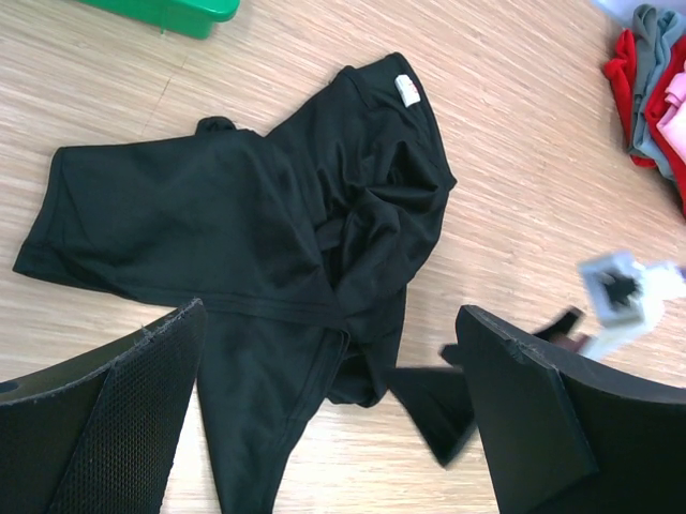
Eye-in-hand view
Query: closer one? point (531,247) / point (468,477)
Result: Point (468,477)
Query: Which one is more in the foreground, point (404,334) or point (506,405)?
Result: Point (506,405)
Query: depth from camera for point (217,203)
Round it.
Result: 31 cm
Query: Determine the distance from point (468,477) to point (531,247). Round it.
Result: 27 cm
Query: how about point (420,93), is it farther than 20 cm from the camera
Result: Yes
